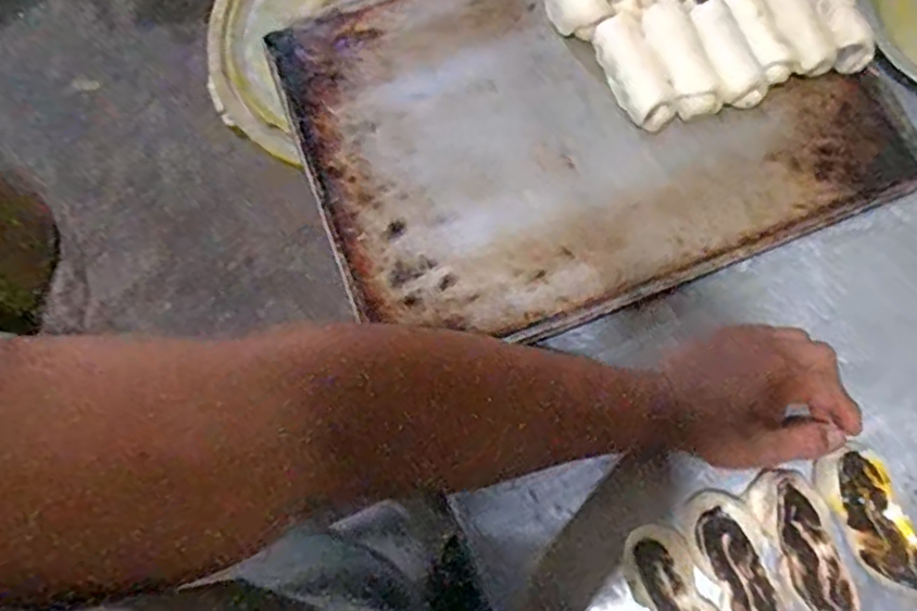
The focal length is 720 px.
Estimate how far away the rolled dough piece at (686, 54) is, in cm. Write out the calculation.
Edge pixels: (658, 2), (706, 114)
Real size ≈ 9.6 cm
Size in pixels = √((706 − 658)² + (114 − 2)²) = 122 px
Depth = focal length × real size / size in pixels = 720 × 9.6 / 122 = 56.7 cm
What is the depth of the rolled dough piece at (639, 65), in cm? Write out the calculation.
Edge pixels: (603, 20), (660, 128)
Real size ≈ 9.8 cm
Size in pixels = √((660 − 603)² + (128 − 20)²) = 122 px
Depth = focal length × real size / size in pixels = 720 × 9.8 / 122 = 57.8 cm
